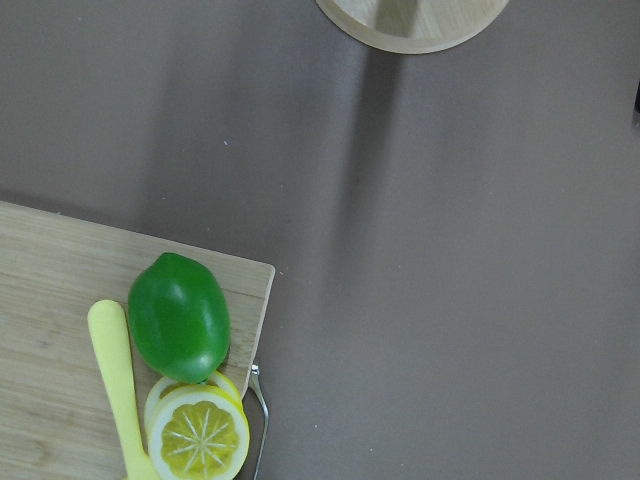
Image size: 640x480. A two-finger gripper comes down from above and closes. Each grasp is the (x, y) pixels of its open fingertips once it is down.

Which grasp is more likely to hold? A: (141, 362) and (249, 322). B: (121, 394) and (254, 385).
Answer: A

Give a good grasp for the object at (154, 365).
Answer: [[125, 320], [249, 306]]

